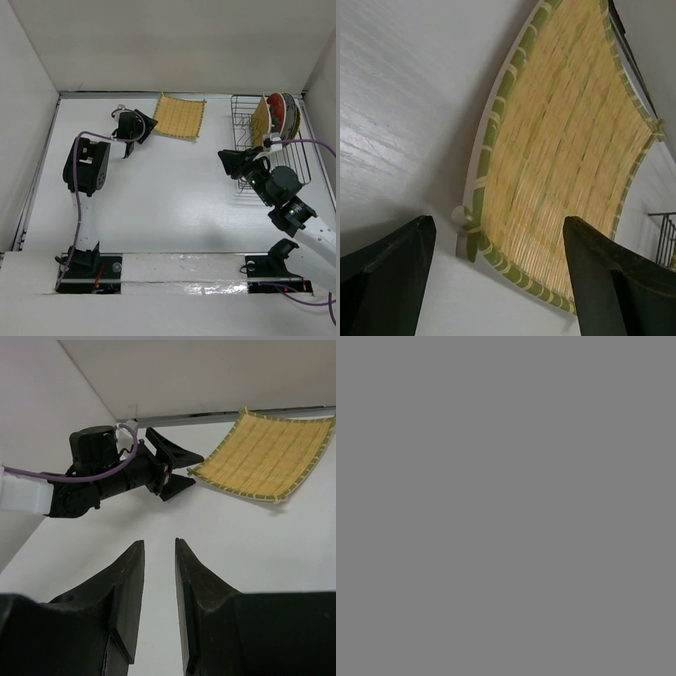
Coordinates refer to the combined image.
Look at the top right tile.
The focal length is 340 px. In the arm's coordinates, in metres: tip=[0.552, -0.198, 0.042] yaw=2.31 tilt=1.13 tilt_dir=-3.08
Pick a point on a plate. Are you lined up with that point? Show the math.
Plate: pixel (567, 146)
Going straight down, the gripper lands at: (483, 219)
Offset right in the image ≈ 0.104 m
Offset up in the image ≈ 0.034 m
Image right, in the arm's axes = (cos(yaw), sin(yaw)) = (cos(2.31), sin(2.31)) = (-0.674, 0.739)
Image up, in the arm's axes = (-sin(yaw), cos(yaw)) = (-0.739, -0.674)
Move = offset right × image right + offset up × image up = 0.104 × (-0.674, 0.739) + 0.034 × (-0.739, -0.674) = (-0.095, 0.054) m
Target = tip + move = (0.552, -0.198) + (-0.095, 0.054) = (0.457, -0.144) m
Length of the move = √((-0.095)² + 0.054²) = 0.109 m
Lined up (within 0.02 m)? 0.109 ≥ 0.02, so no
